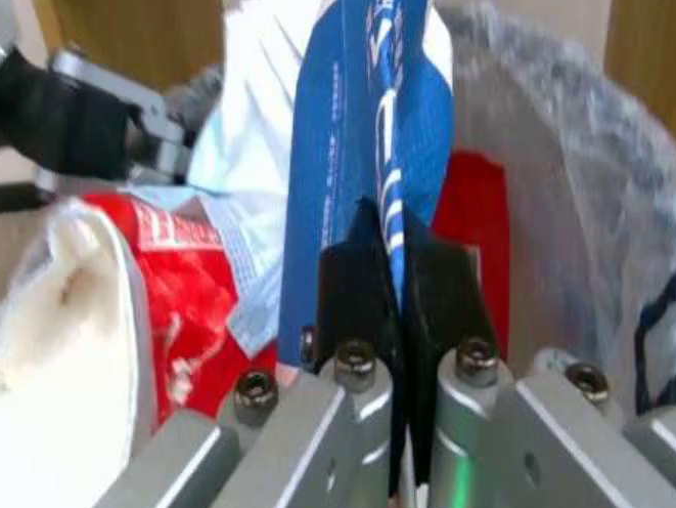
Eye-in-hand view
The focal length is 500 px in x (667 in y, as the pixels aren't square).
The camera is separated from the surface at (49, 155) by 14.9 cm.
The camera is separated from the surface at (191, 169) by 18.0 cm.
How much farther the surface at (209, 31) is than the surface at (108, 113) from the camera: 50.6 cm.
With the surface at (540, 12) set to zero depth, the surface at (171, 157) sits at -58.1 cm.
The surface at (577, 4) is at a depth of 75.0 cm.
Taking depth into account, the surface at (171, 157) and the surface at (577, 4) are 76.1 cm apart.
